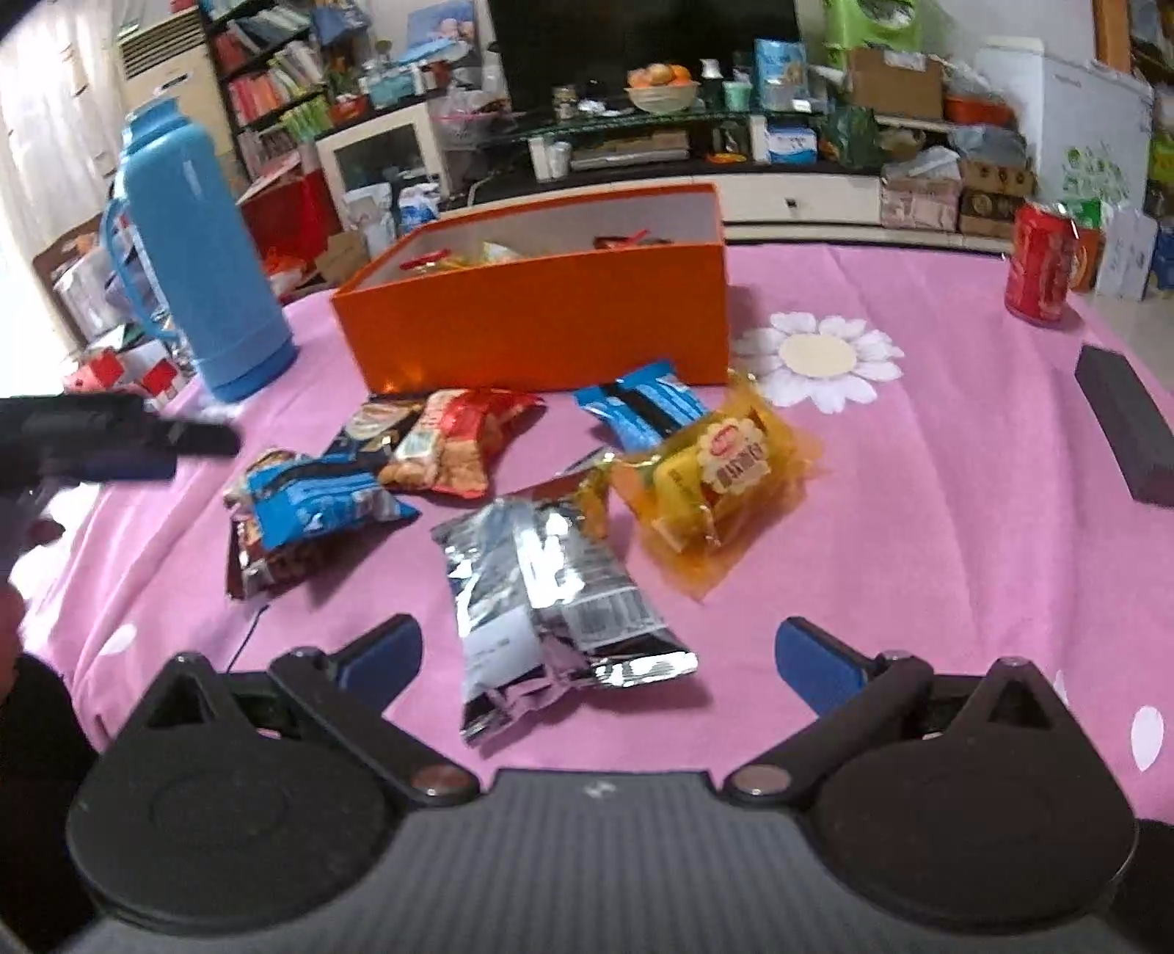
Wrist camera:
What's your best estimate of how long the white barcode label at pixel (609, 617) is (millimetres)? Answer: 30 millimetres
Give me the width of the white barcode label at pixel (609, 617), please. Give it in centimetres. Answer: 1.9 centimetres
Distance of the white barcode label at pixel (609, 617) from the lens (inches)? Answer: 7.8 inches
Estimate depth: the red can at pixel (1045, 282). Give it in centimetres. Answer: 34.2 centimetres
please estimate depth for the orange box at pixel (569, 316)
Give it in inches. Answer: 13.3 inches
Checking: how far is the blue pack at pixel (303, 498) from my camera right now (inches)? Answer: 10.7 inches
